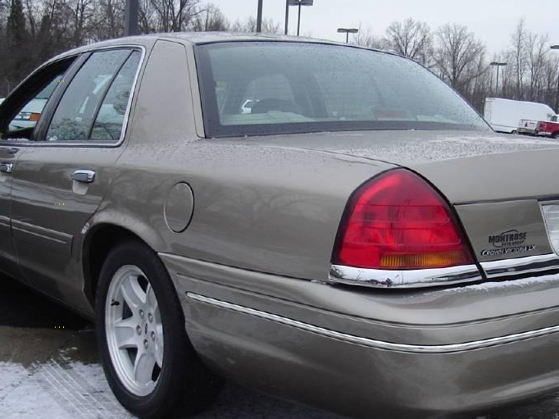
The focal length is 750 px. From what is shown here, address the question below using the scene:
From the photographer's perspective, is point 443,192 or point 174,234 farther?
point 174,234

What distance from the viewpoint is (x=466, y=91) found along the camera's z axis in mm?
65885

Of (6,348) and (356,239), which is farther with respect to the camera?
(6,348)

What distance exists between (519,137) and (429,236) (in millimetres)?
1068

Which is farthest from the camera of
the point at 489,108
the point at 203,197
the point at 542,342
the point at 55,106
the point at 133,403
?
the point at 489,108

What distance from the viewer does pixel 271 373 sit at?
2271 mm

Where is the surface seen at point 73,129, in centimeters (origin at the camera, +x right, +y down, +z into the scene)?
(-96, -37, 355)

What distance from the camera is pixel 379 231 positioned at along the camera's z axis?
2.07 meters

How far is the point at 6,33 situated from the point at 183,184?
5175 centimetres

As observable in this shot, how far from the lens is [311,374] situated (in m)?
2.15

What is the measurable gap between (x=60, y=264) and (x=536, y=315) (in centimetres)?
217

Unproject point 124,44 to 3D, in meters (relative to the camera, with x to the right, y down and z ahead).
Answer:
(-0.70, -0.75, 3.47)

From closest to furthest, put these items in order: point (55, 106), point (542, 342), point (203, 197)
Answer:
1. point (542, 342)
2. point (203, 197)
3. point (55, 106)

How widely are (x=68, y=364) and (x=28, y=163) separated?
3.23 feet

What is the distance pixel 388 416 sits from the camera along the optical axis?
81.4 inches

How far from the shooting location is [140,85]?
123 inches

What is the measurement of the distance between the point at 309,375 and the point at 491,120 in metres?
48.2

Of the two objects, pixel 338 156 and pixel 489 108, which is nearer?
pixel 338 156

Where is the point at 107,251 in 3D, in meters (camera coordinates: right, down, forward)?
(-0.72, 0.18, 3.18)

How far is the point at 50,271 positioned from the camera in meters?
3.53

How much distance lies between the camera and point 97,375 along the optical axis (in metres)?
3.46

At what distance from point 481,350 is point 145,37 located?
2113 mm

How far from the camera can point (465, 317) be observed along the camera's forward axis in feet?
6.51
